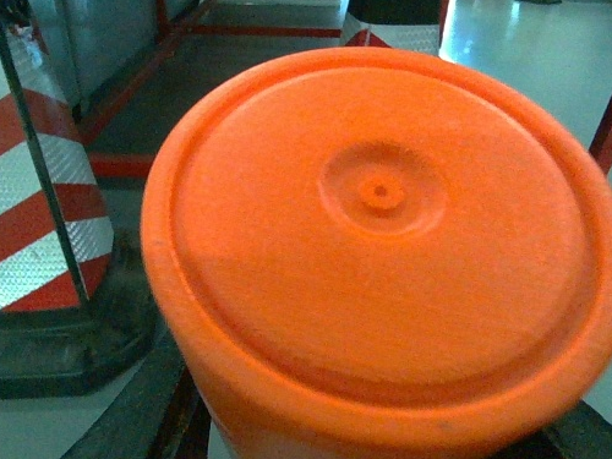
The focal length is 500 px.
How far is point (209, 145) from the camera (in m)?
0.062
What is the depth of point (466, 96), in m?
0.064
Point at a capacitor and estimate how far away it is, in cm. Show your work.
Position in the image: (381, 253)
Edges: (288, 55), (488, 455)
Apparent size = √((488 - 288)² + (455 - 55)²) = 447 px
Physical size ≈ 6.0 cm
Distance = focal length × physical size / apparent size = 500 × 6.0 / 447 = 6.7 cm
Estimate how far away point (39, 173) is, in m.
0.647
